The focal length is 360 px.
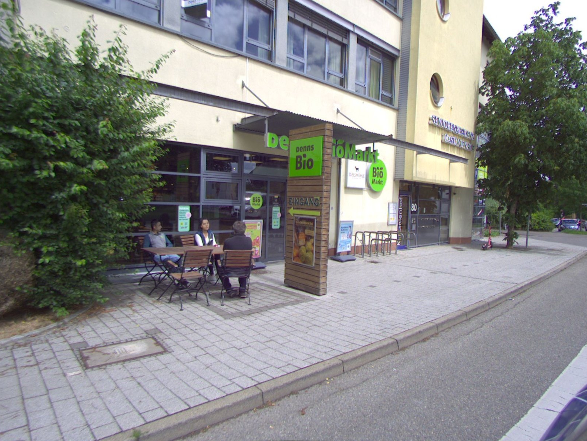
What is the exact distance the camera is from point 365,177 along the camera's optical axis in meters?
12.3

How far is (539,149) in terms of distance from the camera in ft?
49.8

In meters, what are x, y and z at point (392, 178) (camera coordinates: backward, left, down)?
(-13.66, -3.72, -1.53)

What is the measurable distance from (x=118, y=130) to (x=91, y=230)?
138cm

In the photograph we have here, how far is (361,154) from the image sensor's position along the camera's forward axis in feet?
32.3

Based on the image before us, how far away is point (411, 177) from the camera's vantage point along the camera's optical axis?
43.2 ft

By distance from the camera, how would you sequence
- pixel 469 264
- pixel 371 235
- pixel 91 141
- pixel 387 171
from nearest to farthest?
pixel 91 141 < pixel 469 264 < pixel 371 235 < pixel 387 171

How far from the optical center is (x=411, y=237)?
12630 millimetres

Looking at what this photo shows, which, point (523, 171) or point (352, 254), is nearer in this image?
point (352, 254)

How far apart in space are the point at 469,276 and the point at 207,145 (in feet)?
23.0

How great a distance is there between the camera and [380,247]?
43.8 ft

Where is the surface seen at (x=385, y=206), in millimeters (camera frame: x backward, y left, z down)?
(-13462, -3415, -504)

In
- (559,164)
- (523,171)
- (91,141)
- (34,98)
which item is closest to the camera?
(34,98)

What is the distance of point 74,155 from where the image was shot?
4223 mm

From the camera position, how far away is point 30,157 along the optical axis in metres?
4.29

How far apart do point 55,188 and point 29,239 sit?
1.39m

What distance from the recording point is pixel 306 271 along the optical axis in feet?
22.2

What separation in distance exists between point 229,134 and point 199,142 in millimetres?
833

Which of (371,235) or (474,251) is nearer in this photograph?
(371,235)

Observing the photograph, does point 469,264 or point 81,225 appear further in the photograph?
point 469,264

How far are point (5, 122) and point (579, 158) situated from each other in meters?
18.1

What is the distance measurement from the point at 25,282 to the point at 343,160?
909cm

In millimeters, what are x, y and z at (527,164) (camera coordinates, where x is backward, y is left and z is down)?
(-16678, -10724, -2475)
